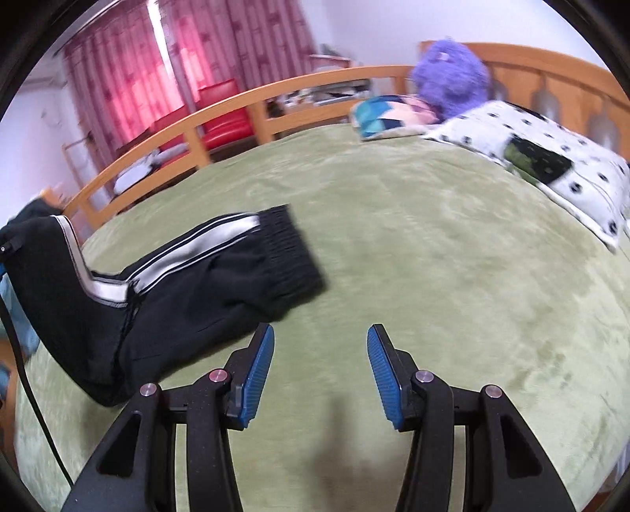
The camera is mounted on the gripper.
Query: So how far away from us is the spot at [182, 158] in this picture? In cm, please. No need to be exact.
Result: 79 cm
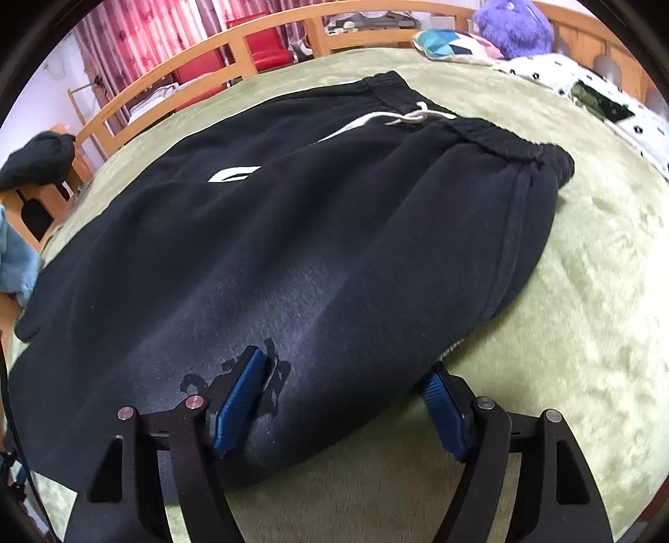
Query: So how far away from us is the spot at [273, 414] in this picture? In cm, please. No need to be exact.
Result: 9 cm
